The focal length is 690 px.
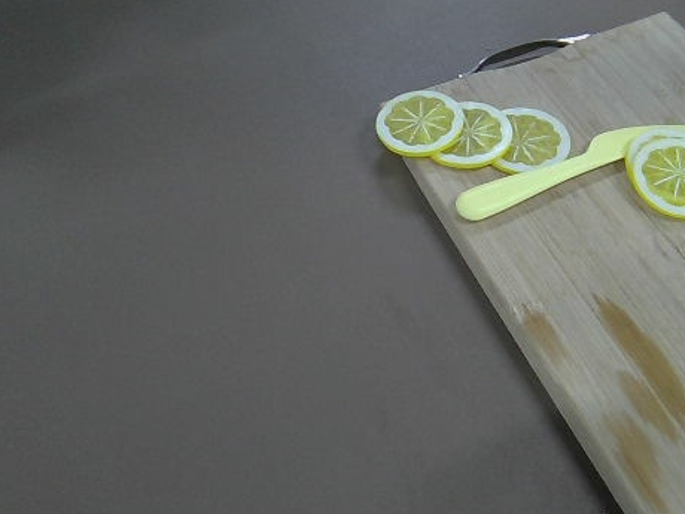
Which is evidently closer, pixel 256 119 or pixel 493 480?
pixel 493 480

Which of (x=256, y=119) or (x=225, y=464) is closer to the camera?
(x=225, y=464)

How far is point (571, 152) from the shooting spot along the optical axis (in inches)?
17.21

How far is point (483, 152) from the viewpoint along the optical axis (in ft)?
1.412

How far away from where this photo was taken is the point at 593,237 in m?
0.398

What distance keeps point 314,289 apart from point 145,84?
0.225 meters

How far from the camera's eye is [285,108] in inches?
19.65

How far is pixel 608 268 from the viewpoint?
0.386m

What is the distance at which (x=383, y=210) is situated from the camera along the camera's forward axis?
441mm

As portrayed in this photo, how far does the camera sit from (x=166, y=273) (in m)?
0.421

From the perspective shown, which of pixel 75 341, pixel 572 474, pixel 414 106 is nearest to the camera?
pixel 572 474

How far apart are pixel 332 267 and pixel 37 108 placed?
0.259 meters

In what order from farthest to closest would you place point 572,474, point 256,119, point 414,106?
point 256,119
point 414,106
point 572,474

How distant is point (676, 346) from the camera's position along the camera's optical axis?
355 mm

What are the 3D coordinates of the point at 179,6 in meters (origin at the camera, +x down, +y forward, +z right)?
(-0.203, 0.572, -0.132)

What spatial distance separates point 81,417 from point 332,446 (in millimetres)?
135

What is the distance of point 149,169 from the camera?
18.54 inches

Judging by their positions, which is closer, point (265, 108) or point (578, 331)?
point (578, 331)

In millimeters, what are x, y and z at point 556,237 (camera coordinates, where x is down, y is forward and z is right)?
(-11, 400, 126)

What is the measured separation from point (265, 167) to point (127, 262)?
11.0 cm

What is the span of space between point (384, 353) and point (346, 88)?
21.8 centimetres

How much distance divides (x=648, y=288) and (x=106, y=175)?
34.9 centimetres

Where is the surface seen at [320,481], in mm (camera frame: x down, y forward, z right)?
(113, 343, -11)
